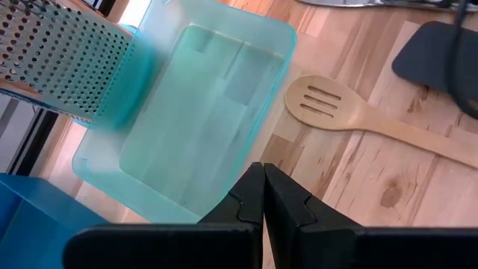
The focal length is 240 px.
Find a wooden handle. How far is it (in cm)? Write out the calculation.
Pixel: (460, 152)
Edge pixels: (419, 147), (425, 130)
Size in the image = √((425 - 419)² + (147 - 130)²) = 18 px
Actual size ≈ 2.0 cm
Depth = focal length · actual size / size in the image = 240 · 2.0 / 18 = 26.7 cm
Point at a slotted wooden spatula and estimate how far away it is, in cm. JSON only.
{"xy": [324, 104], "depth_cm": 29.8}
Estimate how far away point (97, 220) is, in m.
0.330
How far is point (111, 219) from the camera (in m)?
0.342
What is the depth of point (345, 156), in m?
0.289
